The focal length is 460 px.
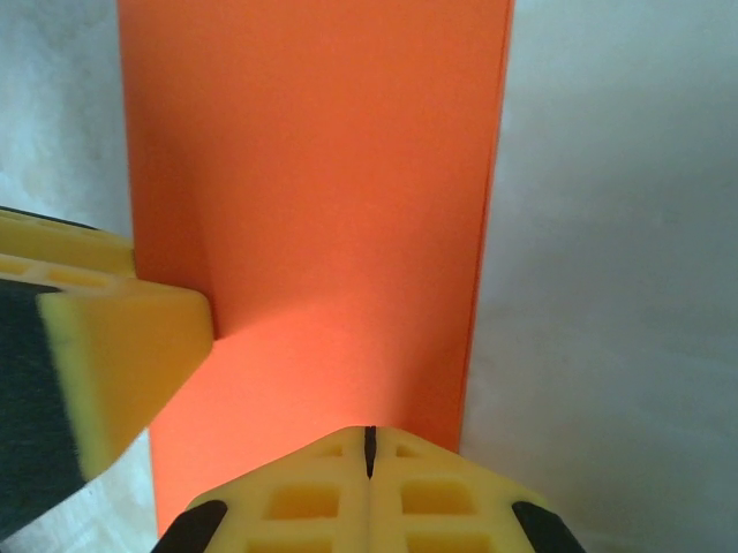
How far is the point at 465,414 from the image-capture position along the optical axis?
9.2cm

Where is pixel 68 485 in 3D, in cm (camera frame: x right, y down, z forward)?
(-5.2, 3.6, 7.8)

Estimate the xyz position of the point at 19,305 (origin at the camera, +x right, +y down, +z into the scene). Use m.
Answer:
(-0.054, 0.004, 0.069)

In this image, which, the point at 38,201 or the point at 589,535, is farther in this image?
the point at 38,201

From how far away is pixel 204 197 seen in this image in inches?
4.49

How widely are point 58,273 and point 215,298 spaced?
3.7cm

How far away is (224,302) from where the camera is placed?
0.117 metres

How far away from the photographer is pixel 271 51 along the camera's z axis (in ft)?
0.321

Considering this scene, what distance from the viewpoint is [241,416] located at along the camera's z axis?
4.85 inches

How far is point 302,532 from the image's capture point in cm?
5.8

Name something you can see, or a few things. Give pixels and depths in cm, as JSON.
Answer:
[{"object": "paper", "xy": [324, 173], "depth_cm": 9.7}]

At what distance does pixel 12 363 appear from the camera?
2.76 inches

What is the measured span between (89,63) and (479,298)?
16.1 cm

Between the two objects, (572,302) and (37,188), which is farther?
(37,188)

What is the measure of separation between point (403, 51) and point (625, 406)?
7.3 centimetres

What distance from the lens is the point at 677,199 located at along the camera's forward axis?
6.5 cm

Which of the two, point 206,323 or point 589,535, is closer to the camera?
point 589,535

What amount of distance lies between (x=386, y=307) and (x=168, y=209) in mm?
68
